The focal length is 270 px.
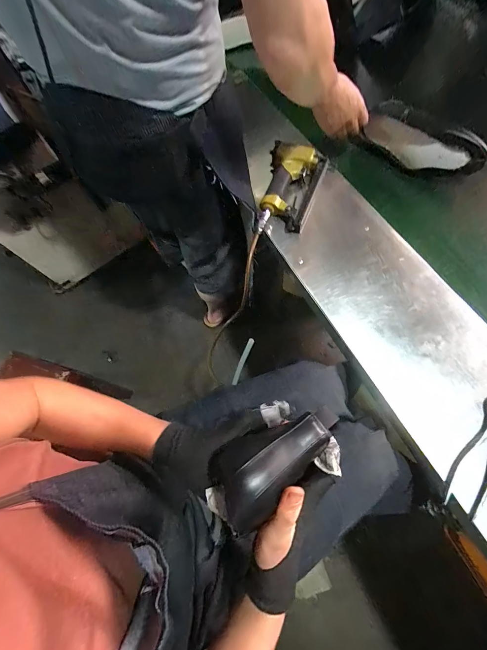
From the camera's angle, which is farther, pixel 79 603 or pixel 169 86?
pixel 169 86

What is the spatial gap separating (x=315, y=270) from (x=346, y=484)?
0.376 meters

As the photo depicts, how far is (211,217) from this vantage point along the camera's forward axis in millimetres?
673

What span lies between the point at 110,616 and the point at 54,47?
0.700 m

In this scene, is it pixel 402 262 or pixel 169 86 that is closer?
pixel 169 86

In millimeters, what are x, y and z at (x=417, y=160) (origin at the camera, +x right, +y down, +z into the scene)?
(395, -371, 627)

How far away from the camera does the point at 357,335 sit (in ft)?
1.595

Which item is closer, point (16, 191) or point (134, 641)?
point (134, 641)

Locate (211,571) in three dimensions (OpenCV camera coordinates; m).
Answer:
(-0.047, 0.358, 0.387)

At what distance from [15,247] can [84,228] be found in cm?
29.2

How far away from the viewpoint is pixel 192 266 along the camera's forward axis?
845 mm

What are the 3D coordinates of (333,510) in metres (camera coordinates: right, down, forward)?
(0.130, 0.268, 0.385)

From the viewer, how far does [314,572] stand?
0.521 metres

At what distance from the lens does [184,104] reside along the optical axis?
0.436 meters

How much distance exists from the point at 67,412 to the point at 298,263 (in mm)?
461

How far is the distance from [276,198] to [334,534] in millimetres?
606

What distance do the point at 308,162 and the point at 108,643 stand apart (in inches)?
30.06

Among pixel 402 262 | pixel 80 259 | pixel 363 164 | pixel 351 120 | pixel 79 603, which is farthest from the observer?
pixel 80 259

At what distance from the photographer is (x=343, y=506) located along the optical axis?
387 millimetres

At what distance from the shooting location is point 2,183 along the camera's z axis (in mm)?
821

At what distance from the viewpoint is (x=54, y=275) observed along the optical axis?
134.0 cm

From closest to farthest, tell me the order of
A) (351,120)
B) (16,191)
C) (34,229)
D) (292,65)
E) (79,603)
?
(79,603), (292,65), (351,120), (16,191), (34,229)

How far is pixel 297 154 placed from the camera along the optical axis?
1.993ft
